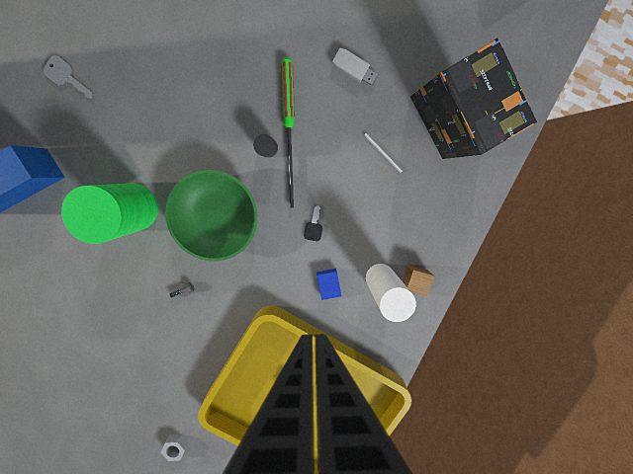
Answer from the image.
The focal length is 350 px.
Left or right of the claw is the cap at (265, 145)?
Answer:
Left.
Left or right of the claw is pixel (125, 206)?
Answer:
Left.
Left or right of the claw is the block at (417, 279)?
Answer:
Right.
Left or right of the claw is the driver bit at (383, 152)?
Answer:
Right.
